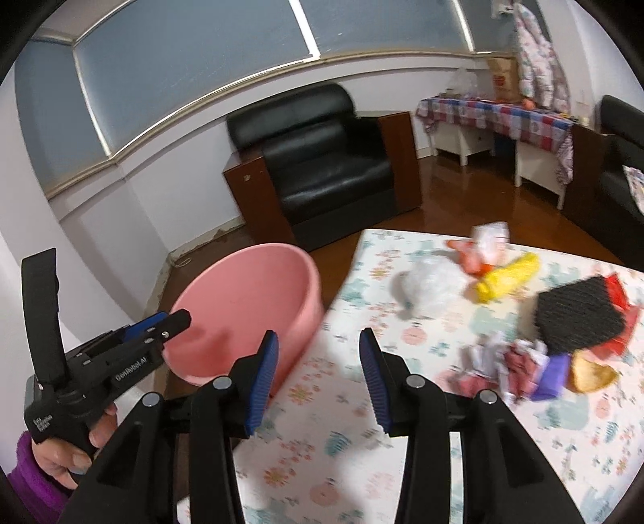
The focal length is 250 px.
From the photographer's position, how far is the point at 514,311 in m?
0.199

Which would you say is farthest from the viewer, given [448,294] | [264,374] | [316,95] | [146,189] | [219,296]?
[146,189]

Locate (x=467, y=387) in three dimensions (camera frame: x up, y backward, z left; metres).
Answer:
(-0.090, -0.158, -0.117)

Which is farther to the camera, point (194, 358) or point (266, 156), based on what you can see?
point (266, 156)

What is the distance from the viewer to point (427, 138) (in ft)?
5.805

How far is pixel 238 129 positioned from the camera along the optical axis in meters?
1.237

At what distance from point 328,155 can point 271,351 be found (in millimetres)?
1385

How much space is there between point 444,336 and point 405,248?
0.439 ft

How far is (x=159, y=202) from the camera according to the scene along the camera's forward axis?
58.20 inches

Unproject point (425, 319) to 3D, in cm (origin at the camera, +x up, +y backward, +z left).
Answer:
(-4.6, -23.5, -10.7)

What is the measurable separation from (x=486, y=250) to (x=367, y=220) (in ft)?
3.324

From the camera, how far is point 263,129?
4.126 feet

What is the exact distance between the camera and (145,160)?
1.246 metres

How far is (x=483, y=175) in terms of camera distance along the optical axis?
4.521 ft

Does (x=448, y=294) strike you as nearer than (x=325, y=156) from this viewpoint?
Yes

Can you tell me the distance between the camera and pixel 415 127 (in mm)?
1693

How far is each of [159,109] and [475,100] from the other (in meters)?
2.102

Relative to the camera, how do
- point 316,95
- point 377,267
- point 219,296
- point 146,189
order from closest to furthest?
point 377,267 < point 219,296 < point 316,95 < point 146,189

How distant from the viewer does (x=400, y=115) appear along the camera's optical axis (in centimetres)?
91.2

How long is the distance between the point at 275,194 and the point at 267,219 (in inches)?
4.89

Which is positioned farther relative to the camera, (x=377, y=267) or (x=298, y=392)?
(x=377, y=267)

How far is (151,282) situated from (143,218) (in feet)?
1.618

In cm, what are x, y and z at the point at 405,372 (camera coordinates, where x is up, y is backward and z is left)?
(-3.7, -8.5, -3.2)
